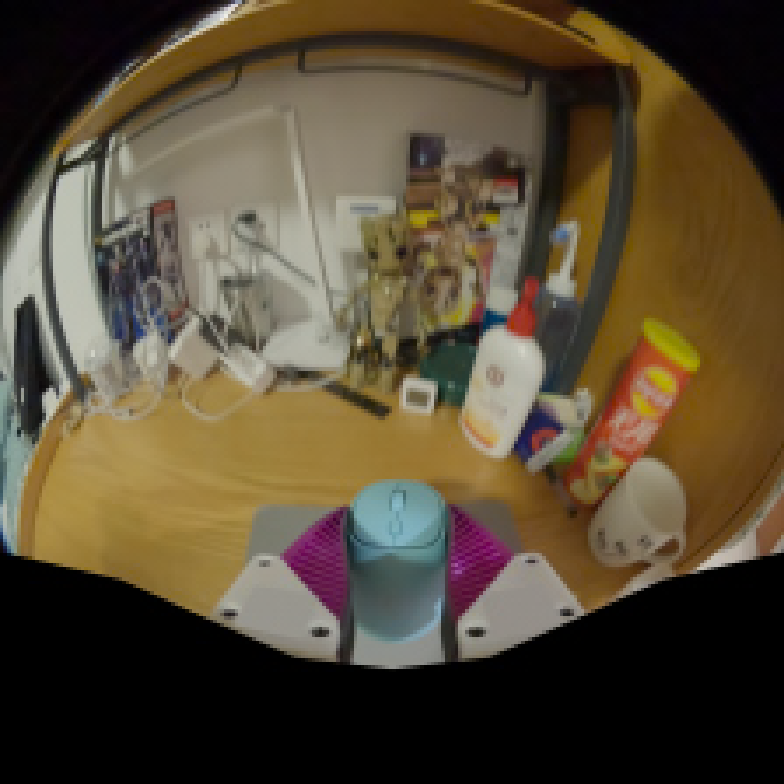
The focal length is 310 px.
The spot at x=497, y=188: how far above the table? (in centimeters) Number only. 28.6
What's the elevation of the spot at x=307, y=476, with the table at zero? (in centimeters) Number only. 0.0
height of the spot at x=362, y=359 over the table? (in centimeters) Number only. 3.7
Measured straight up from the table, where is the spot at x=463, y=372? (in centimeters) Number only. 3.4
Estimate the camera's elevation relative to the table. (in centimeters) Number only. 27.4
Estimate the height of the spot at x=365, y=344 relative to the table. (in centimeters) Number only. 5.8
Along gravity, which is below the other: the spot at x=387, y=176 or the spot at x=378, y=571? spot at x=378, y=571
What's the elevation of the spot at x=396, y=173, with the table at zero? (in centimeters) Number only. 29.2
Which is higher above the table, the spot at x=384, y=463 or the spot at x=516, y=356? spot at x=516, y=356
